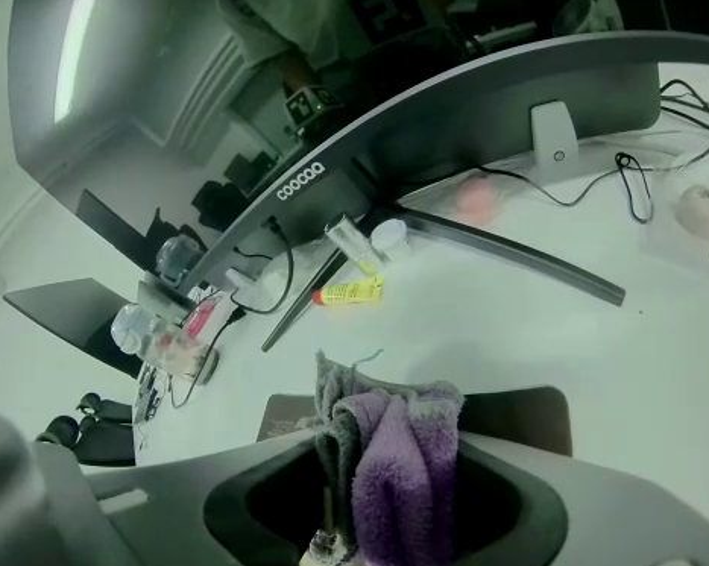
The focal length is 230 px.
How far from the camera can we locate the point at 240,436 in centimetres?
20.7

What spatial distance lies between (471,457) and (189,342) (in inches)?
17.16

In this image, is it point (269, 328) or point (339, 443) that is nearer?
point (339, 443)

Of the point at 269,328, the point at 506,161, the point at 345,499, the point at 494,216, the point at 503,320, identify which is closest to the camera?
the point at 345,499

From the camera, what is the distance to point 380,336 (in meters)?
0.170

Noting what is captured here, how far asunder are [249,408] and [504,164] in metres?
0.371

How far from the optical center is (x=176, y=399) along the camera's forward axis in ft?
1.421

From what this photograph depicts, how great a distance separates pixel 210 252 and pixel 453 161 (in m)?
0.270

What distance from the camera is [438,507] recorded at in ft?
0.182

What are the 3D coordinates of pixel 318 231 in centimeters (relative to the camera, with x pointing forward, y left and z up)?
(32.5, 5.2, 7.3)

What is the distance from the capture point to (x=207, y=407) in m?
0.303

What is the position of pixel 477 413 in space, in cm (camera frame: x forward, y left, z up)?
(9.2, -6.0, -6.4)

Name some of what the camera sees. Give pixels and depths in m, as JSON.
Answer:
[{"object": "bunched purple-and-grey fleece cloth", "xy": [398, 475], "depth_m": 0.058}]

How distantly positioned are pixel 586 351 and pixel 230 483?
6.02 inches

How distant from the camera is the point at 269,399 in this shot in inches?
8.16

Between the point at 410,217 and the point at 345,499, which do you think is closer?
the point at 345,499

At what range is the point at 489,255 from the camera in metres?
0.150

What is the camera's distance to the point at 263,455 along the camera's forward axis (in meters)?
0.064
